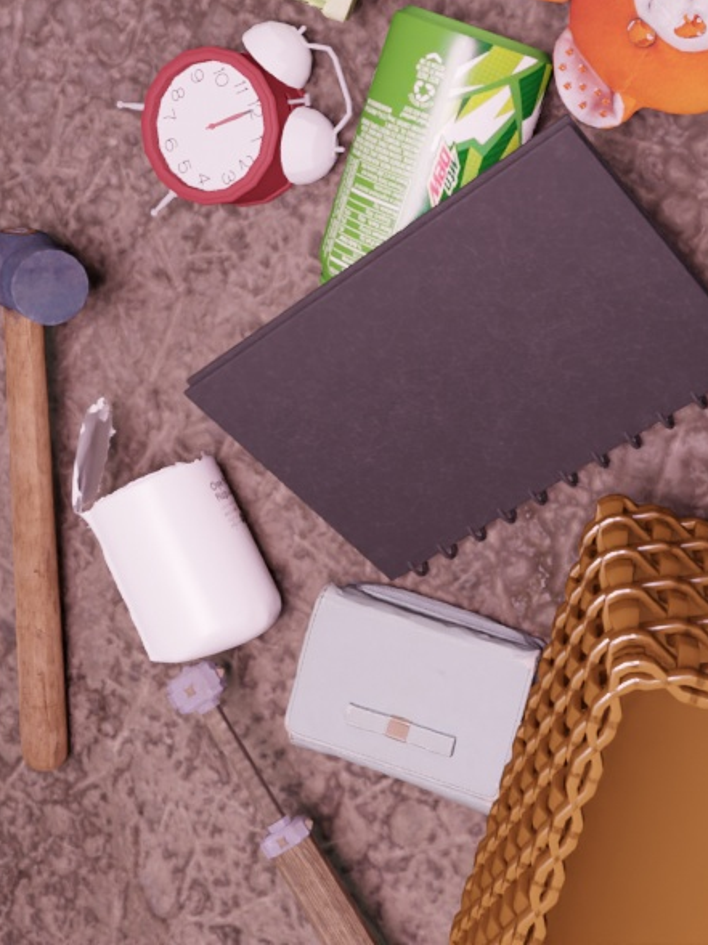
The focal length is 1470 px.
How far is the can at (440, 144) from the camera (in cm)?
73.1
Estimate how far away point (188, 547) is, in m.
0.765
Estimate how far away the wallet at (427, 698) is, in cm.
78.3
